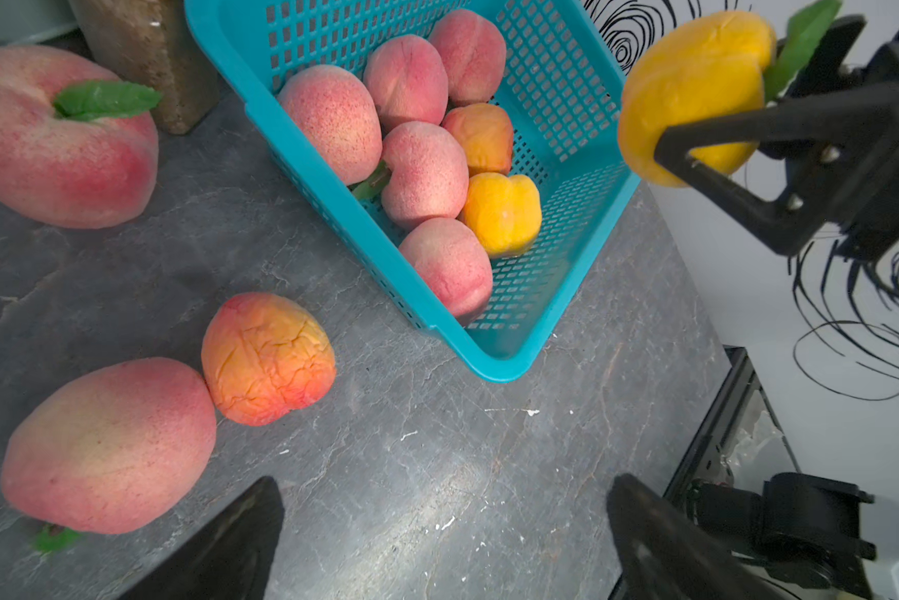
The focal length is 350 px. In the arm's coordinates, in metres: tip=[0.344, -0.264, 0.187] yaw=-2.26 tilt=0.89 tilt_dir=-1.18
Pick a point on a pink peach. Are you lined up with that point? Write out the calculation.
Pink peach: pixel (109, 447)
Going straight down, the gripper lands at: (315, 439)
Gap right in the picture ≈ -0.095 m
Gap up in the picture ≈ 0.006 m (measured in the arm's xy plane; from this camera angle, the point appears below the landing spot)
Picture right, in the arm's axes = (cos(yaw), sin(yaw)) = (cos(-2.26), sin(-2.26)) = (-0.636, -0.772)
Picture up, in the arm's axes = (-sin(yaw), cos(yaw)) = (0.772, -0.636)
Move = gap right × picture right + gap up × picture up = -0.095 × (-0.636, -0.772) + 0.006 × (0.772, -0.636) = (0.065, 0.070) m
Target = tip + move = (0.344, -0.264) + (0.065, 0.070) = (0.409, -0.194) m
Distance to move = √(0.065² + 0.070²) = 0.096 m
Lined up (within 0.02 m)? 0.096 ≥ 0.02, so no
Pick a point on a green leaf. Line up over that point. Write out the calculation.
Green leaf: pixel (799, 47)
Going straight down, the gripper lands at: (315, 439)
Gap right in the picture ≈ 0.144 m
Gap up in the picture ≈ 0.164 m
Picture right, in the arm's axes = (cos(yaw), sin(yaw)) = (cos(-2.26), sin(-2.26)) = (-0.636, -0.772)
Picture up, in the arm's axes = (-sin(yaw), cos(yaw)) = (0.772, -0.636)
Move = gap right × picture right + gap up × picture up = 0.144 × (-0.636, -0.772) + 0.164 × (0.772, -0.636) = (0.035, -0.215) m
Target = tip + move = (0.344, -0.264) + (0.035, -0.215) = (0.379, -0.479) m
Distance to move = √(0.035² + (-0.215)²) = 0.218 m
Already lined up (within 0.02 m)? 0.218 ≥ 0.02, so no
